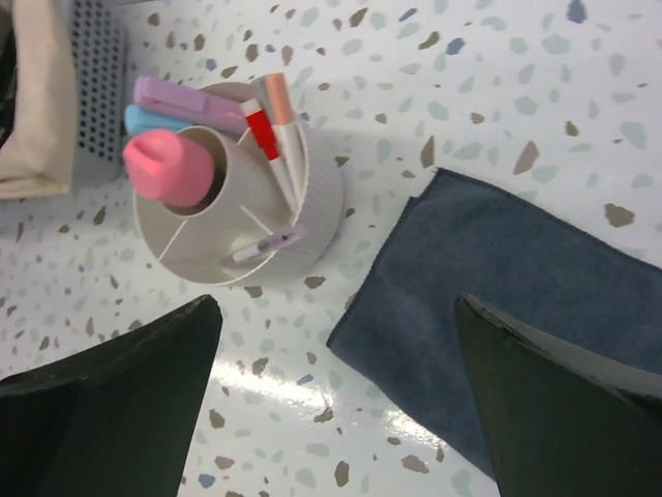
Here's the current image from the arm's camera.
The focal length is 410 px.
1. Point (117,71) closer than point (633,455)?
a) No
b) Yes
a
2. Which object, point (494,458) or point (174,271), has more distance to the camera?
a) point (174,271)
b) point (494,458)
a
3. In the actual world, point (549,112) is how far from point (563,464)?
a) 12 inches
b) 19 inches
c) 30 inches
a
